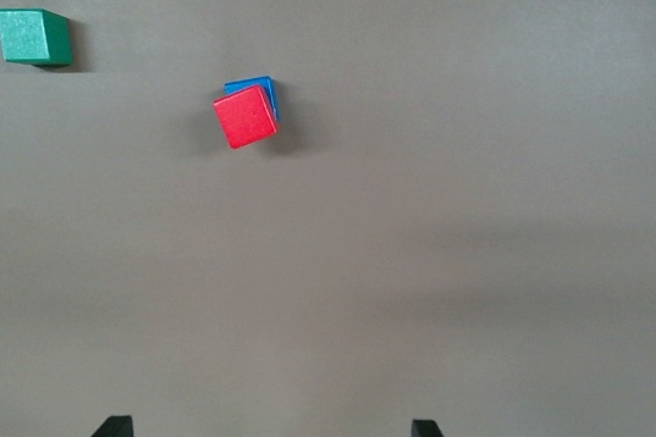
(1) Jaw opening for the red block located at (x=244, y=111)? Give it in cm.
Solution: About 4.9 cm
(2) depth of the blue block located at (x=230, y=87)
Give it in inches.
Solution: About 19.8 in
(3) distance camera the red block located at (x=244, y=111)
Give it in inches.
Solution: About 18.1 in
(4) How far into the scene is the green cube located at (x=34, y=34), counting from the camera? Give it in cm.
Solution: About 47.8 cm
